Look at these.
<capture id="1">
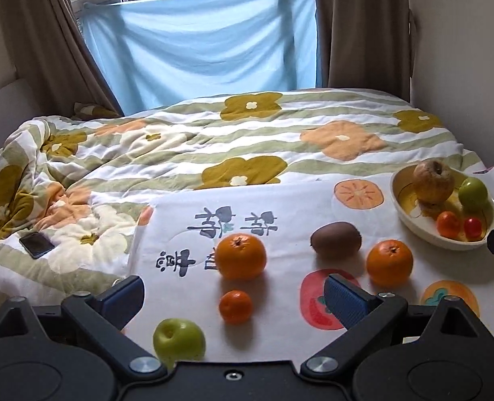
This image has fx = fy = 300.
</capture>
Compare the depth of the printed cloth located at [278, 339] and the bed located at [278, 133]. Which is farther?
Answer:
The bed.
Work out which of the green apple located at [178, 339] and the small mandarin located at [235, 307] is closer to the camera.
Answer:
The green apple.
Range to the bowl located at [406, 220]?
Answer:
372 mm.
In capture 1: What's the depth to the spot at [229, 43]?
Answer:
1509 mm.
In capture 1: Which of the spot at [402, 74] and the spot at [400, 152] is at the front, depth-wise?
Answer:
The spot at [400, 152].
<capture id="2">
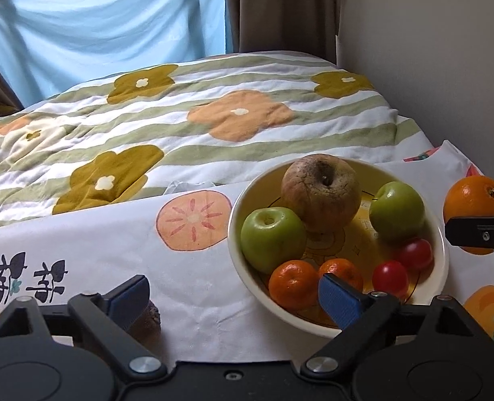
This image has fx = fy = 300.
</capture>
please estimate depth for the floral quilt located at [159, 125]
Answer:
803 mm.
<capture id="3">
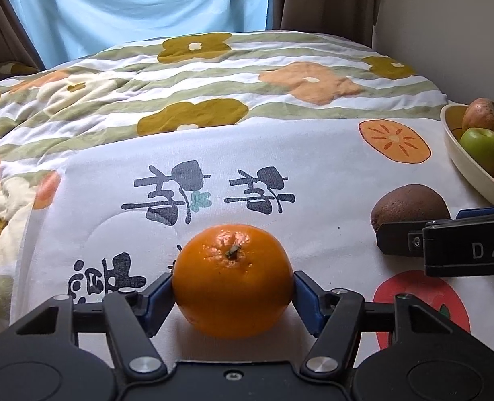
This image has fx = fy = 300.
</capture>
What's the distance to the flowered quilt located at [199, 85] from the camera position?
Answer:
773 mm.
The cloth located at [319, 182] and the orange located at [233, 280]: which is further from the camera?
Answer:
The cloth.
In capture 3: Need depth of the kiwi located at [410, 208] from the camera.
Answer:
180 mm.
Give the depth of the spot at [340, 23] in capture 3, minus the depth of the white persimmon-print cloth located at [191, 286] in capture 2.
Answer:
1041 mm.
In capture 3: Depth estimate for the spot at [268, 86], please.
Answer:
765 mm.
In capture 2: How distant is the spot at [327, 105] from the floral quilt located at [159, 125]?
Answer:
496 mm.
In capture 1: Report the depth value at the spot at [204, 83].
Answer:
1630 mm.
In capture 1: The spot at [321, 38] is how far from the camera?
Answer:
1421 mm.
